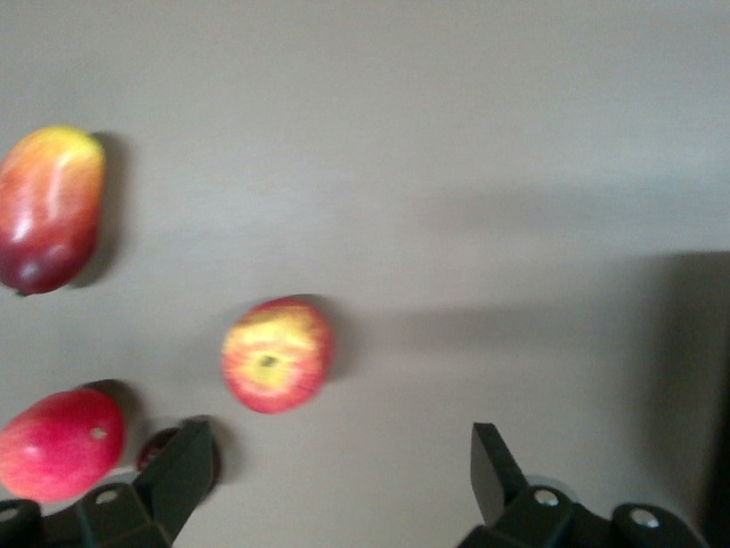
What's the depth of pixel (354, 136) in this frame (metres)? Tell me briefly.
The z-distance from the camera to pixel (354, 136) is 0.311 metres.
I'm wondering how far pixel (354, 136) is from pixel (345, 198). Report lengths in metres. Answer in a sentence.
A straight line from pixel (345, 198) to pixel (354, 136) would be 0.043 metres long.
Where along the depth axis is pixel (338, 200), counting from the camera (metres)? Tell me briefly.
Pixel (338, 200) sits 0.318 metres from the camera.
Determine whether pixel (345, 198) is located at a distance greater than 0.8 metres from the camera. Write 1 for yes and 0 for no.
0
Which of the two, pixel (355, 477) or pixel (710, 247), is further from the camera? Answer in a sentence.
Of pixel (355, 477) and pixel (710, 247), the camera is farther from pixel (355, 477).
